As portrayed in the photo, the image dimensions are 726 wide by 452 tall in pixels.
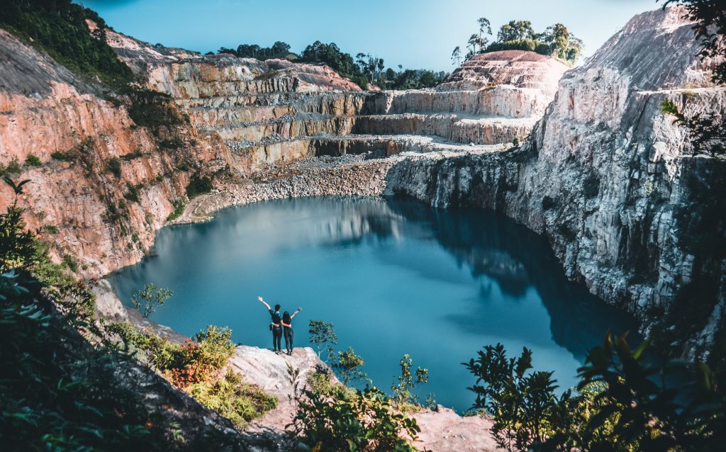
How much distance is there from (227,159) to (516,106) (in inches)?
1104

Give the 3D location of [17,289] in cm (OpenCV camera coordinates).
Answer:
(-346, 64, 463)

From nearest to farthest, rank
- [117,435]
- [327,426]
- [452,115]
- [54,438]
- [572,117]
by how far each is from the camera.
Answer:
[54,438], [117,435], [327,426], [572,117], [452,115]

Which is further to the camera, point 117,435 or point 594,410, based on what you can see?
point 594,410

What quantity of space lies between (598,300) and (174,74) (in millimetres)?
46402

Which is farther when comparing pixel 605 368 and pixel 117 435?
pixel 117 435

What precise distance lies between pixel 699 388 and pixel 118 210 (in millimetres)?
30584

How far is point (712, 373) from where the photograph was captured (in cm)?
285

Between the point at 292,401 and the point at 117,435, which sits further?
the point at 292,401

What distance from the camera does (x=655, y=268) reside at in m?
18.4

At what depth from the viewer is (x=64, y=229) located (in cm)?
2348

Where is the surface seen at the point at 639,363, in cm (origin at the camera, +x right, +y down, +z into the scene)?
(175, 87, 293)

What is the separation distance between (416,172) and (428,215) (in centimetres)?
582

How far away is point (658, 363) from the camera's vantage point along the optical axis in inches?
639

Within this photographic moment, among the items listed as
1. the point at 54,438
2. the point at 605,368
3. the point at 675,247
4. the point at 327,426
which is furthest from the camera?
the point at 675,247

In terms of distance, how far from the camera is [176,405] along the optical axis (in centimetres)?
655

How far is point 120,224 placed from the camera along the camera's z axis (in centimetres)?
2772

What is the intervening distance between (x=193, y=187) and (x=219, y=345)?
31647 mm

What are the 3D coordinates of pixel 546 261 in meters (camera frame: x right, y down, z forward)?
(10.85, 2.07, 27.25)

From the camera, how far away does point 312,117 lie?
173ft

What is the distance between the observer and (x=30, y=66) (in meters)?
27.5

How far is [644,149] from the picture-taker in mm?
20391

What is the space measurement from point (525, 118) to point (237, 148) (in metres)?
28.1
